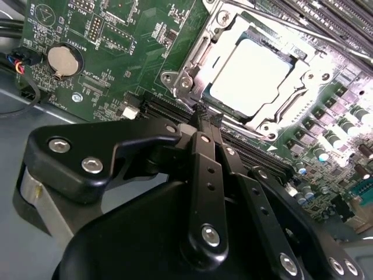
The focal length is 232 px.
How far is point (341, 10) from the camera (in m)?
0.135
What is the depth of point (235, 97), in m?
0.160
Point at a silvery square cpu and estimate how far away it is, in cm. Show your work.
Position in the image: (250, 75)
Edge pixels: (232, 108), (270, 51)
Span in the image = √((270 - 232)² + (108 - 51)²) = 69 px
Physical span ≈ 4.3 cm
Depth = focal length · physical span / span in the image = 232 · 4.3 / 69 = 14.5 cm
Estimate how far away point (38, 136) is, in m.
0.072
